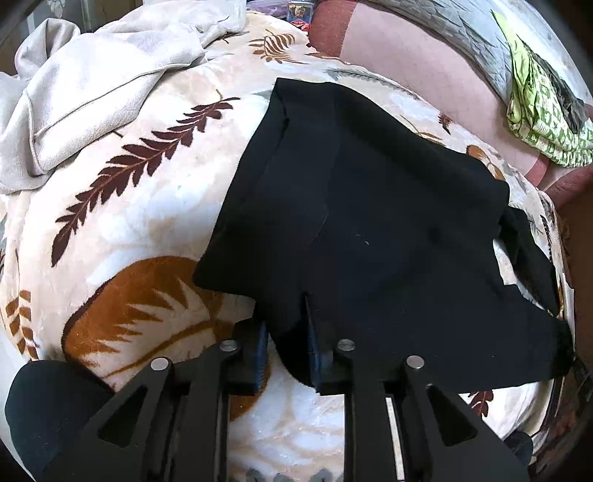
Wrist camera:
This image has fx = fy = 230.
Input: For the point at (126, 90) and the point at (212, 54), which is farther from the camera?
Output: The point at (212, 54)
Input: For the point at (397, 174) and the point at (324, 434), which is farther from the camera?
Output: The point at (397, 174)
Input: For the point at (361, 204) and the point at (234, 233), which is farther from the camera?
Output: The point at (361, 204)
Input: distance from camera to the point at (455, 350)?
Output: 12.4 cm
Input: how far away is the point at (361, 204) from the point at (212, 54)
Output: 37.4 cm
